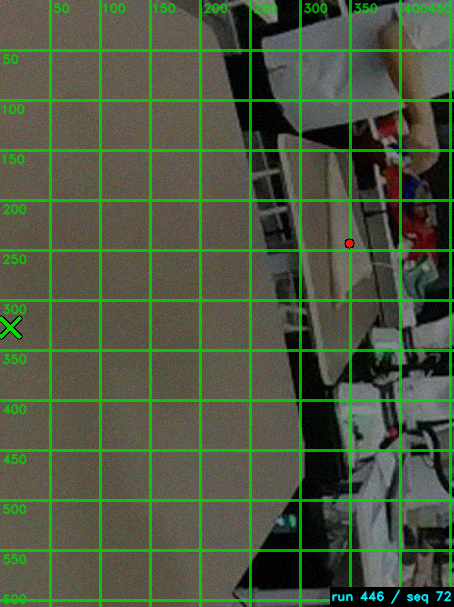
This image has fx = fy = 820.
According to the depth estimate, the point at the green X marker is 45.4 cm from the camera.
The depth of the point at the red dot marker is 242.9 cm.
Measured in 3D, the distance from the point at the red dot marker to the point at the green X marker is 204.4 cm.
